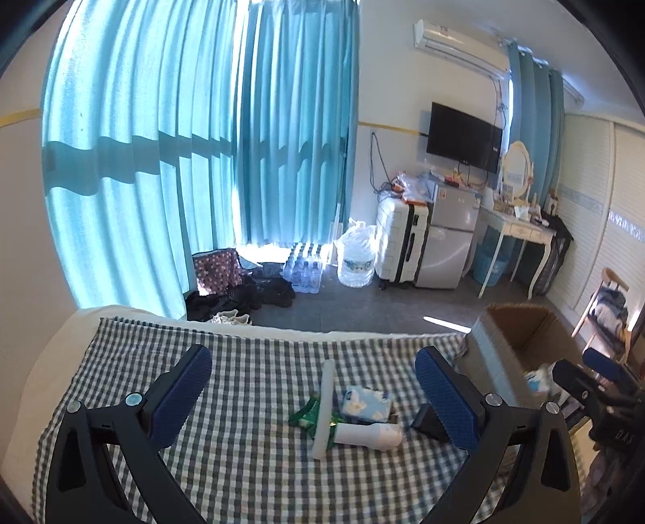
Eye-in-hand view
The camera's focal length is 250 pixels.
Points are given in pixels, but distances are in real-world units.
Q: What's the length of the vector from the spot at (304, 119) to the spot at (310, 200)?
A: Around 2.2 feet
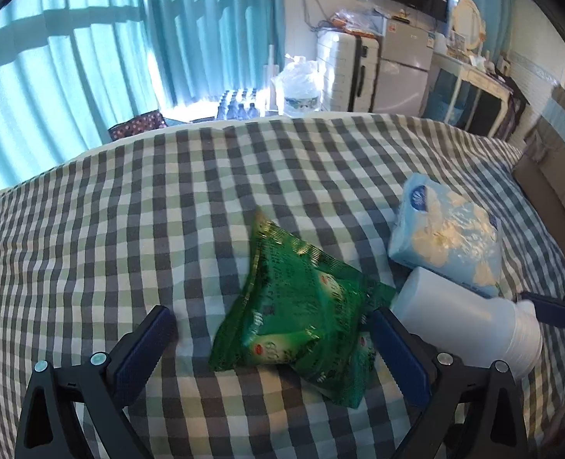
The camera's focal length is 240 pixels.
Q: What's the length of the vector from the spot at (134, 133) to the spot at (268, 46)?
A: Around 3.5 feet
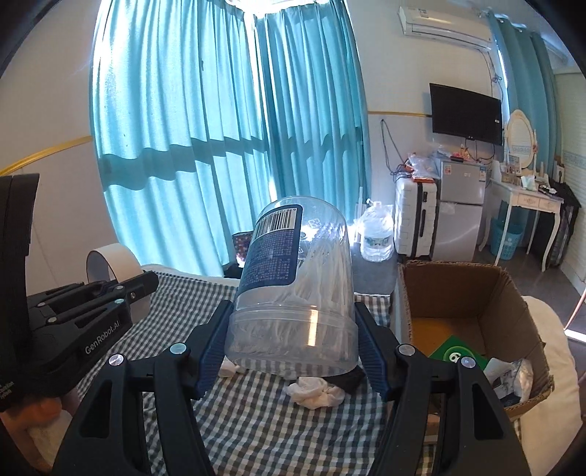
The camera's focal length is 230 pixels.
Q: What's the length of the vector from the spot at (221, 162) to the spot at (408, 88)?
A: Around 5.2 feet
